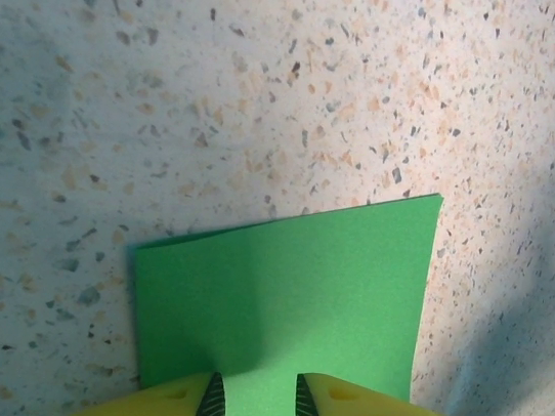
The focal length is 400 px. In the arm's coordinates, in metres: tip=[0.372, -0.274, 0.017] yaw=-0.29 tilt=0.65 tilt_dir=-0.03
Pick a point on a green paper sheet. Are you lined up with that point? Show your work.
Green paper sheet: pixel (266, 302)
Spot straight below the gripper: (241, 377)
Gap right in the picture ≈ 0.007 m
Gap up in the picture ≈ 0.019 m
Picture right, in the arm's axes = (cos(yaw), sin(yaw)) = (cos(-0.29), sin(-0.29)) = (0.958, -0.286)
Picture up, in the arm's axes = (-sin(yaw), cos(yaw)) = (0.286, 0.958)
Move = gap right × picture right + gap up × picture up = 0.007 × (0.958, -0.286) + 0.019 × (0.286, 0.958) = (0.012, 0.016) m
New position = tip + move = (0.372, -0.274) + (0.012, 0.016) = (0.384, -0.258) m
Length of the move = √(0.012² + 0.016²) = 0.02000 m
Lined up (within 0.02 m)? 0.02000 ≥ 0.02, so no
